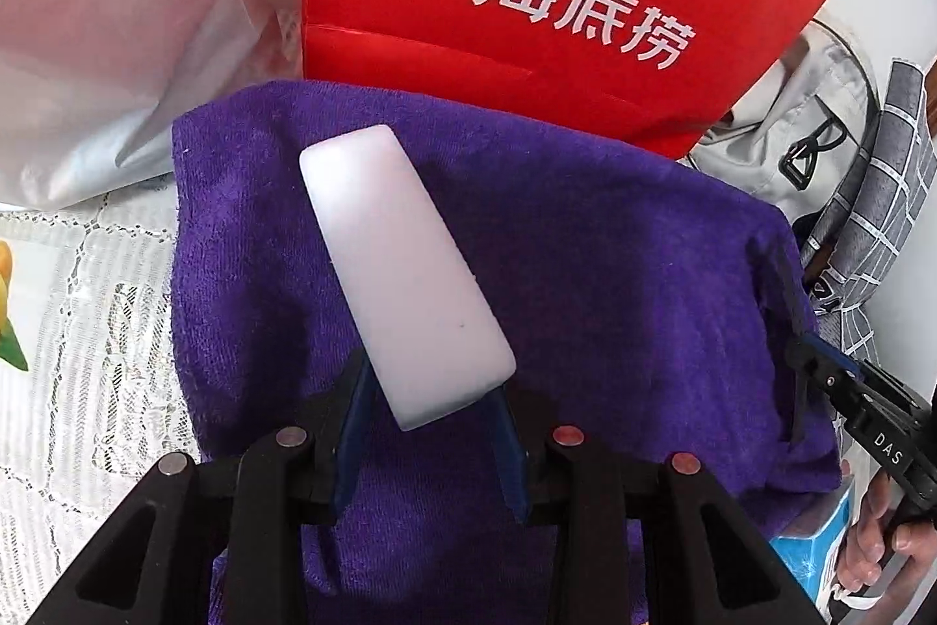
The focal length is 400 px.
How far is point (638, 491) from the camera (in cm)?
6.1
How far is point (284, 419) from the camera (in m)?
0.115
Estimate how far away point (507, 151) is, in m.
0.166
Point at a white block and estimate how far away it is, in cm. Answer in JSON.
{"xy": [401, 276], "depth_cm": 9.9}
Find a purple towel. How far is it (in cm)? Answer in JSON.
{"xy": [596, 276], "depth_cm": 17.8}
